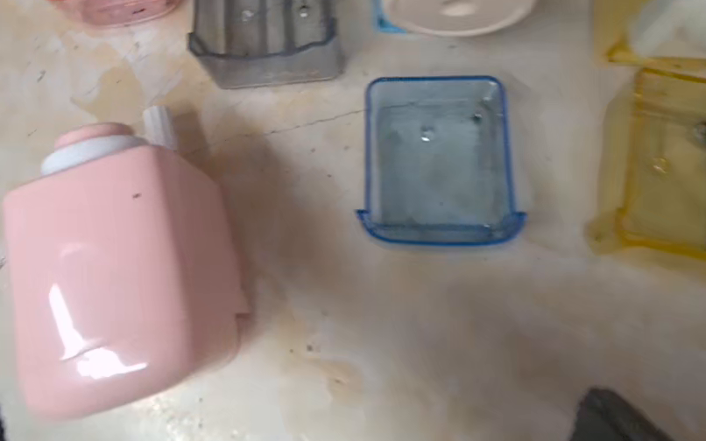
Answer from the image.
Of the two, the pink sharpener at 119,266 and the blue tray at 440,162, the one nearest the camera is the pink sharpener.
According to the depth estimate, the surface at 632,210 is 9 inches from the camera.
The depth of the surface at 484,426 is 9 inches.
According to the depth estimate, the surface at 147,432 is 9 inches from the camera.
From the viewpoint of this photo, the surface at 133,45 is 10 inches away.
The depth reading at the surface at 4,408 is 9 inches.
